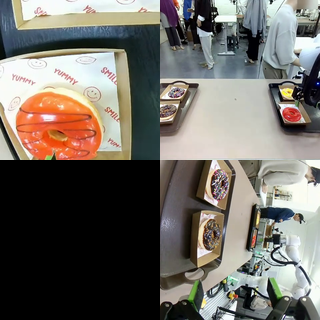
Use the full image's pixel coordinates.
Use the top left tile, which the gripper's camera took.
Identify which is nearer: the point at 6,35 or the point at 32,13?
the point at 32,13

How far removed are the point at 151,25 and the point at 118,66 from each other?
49 mm

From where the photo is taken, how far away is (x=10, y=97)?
0.629ft

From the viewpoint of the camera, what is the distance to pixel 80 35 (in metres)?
0.184

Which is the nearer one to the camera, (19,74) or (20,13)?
(20,13)

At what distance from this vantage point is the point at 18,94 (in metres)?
0.187

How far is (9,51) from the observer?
205 mm

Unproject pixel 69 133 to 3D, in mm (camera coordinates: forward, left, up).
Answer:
(178, 10, -48)

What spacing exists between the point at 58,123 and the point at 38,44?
0.263ft

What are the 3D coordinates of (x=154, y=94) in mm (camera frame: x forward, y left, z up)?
(194, -76, -14)

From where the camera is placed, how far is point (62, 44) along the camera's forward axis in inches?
7.55

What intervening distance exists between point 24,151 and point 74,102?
0.396ft

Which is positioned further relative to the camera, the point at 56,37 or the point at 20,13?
the point at 56,37

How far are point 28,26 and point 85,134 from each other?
0.346ft

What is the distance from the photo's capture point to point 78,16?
0.158m

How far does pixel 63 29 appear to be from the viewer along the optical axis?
185mm

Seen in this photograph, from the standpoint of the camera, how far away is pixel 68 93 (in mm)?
170

